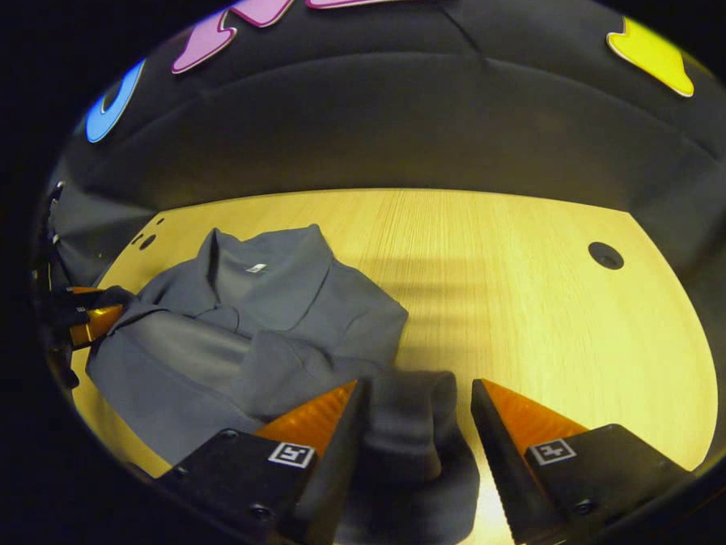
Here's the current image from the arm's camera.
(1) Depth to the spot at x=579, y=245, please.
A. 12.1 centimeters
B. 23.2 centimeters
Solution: B.
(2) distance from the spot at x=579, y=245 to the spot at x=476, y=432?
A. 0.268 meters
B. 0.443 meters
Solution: A.
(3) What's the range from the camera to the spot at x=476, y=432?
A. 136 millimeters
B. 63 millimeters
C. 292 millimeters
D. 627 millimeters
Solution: A.
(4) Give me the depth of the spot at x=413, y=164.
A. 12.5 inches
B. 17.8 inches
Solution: A.
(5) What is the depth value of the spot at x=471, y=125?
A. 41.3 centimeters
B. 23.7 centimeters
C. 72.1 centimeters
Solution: B.
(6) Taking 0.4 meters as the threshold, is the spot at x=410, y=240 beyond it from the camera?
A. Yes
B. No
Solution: B.
